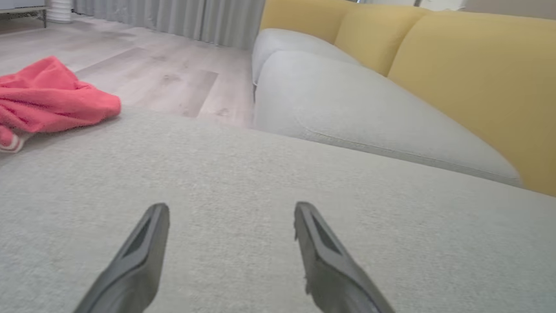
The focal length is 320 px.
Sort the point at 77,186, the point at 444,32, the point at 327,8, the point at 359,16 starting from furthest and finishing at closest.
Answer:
the point at 327,8 → the point at 359,16 → the point at 444,32 → the point at 77,186

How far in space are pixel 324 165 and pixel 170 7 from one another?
3633 mm

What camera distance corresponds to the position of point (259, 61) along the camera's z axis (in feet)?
6.211

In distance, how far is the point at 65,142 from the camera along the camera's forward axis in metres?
0.295

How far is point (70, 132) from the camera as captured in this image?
317 millimetres

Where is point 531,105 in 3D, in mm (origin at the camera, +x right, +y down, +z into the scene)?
(614, -123, 857)

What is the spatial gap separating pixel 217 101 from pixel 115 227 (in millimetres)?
1597

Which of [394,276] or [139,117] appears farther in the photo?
[139,117]

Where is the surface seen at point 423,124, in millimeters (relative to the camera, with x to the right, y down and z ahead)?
(342, -73, 812)

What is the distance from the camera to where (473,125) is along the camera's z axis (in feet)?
3.359

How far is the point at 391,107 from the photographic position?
874mm

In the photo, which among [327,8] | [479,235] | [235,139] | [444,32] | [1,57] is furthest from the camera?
[327,8]

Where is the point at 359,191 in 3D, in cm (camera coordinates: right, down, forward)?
(8.6, 3.8, 35.2)

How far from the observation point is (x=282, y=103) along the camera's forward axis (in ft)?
2.791

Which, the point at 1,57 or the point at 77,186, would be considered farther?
the point at 1,57

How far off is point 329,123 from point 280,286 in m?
0.527

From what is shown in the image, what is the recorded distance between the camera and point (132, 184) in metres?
0.258

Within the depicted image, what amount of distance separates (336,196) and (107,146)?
0.240 m

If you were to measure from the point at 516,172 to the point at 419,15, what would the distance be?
1128 mm

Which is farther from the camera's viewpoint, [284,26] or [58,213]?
[284,26]

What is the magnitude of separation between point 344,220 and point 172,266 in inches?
6.32

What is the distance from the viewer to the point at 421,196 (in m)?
0.377

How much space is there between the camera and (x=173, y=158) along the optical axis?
1.033 ft
